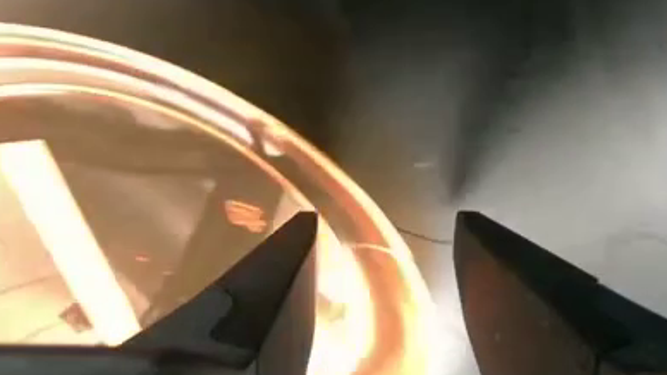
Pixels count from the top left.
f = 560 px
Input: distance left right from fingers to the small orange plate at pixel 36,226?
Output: left by 3.0 inches
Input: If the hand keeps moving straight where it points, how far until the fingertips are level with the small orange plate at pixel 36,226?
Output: about 0.4 inches
